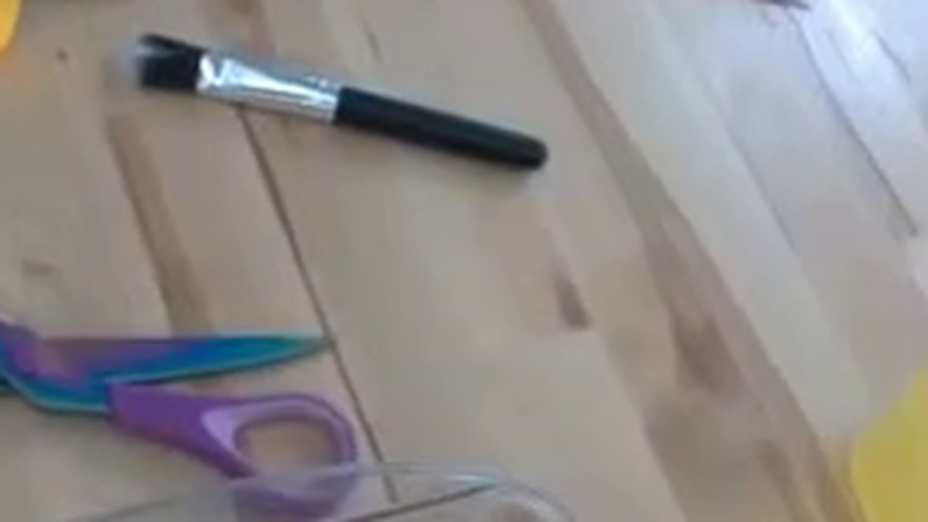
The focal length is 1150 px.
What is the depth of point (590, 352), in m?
0.370
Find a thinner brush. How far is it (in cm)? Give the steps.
Position in the image: (180, 68)
Edges: (130, 55), (545, 155)
Size in pixels = √((545 − 130)² + (155 − 55)²) = 427 px
Actual size ≈ 14.1 cm
Distance = focal length × actual size ÷ size in pixels = 1150 × 14.1 ÷ 427 = 38.0 cm
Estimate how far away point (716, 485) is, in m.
0.361
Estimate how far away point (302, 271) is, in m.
0.358
